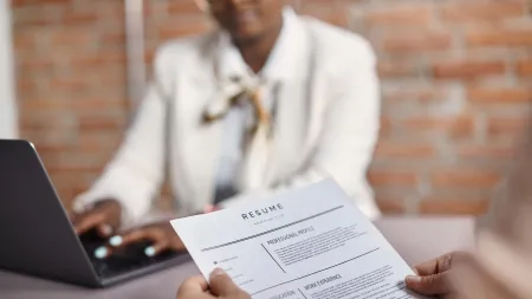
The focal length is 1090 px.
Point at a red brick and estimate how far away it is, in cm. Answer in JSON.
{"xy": [467, 70], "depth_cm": 316.0}
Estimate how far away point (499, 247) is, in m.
1.484
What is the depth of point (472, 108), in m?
3.168
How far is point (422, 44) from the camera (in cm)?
318.7
